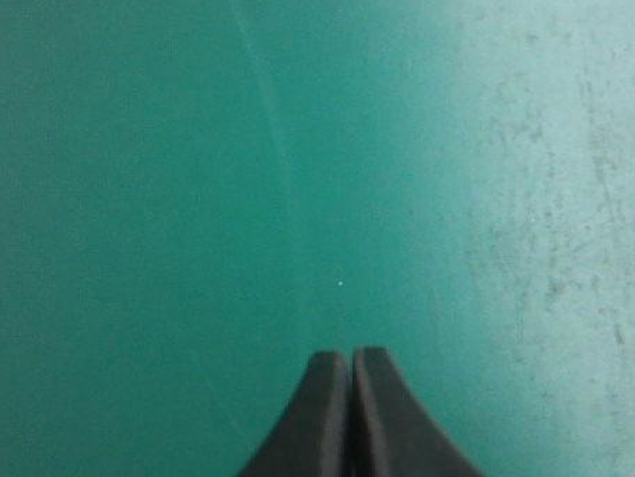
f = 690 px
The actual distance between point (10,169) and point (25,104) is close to 42 mm.
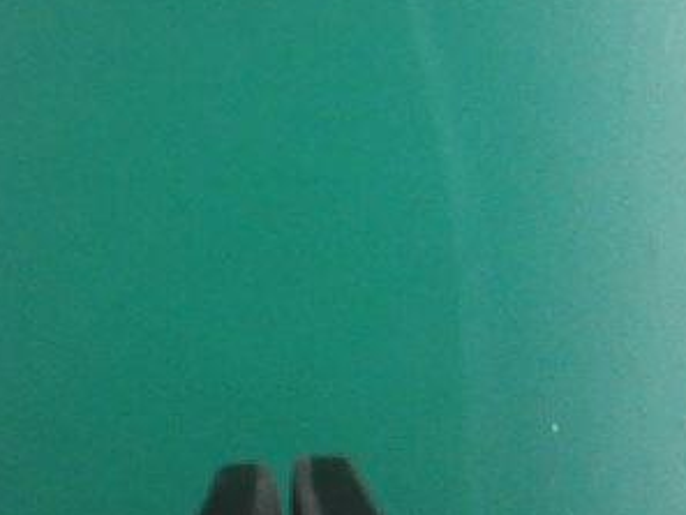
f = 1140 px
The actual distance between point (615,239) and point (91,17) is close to 204 mm.
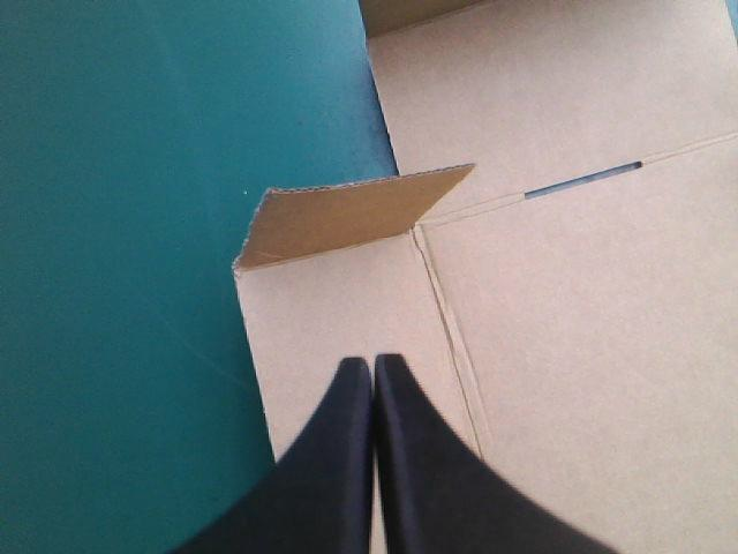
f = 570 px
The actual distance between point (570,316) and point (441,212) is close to 85 mm.
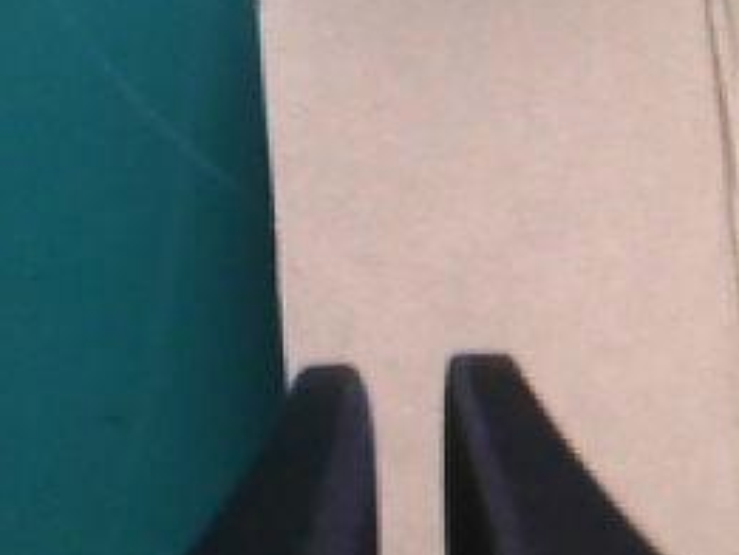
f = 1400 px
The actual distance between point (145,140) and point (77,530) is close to 92 mm.
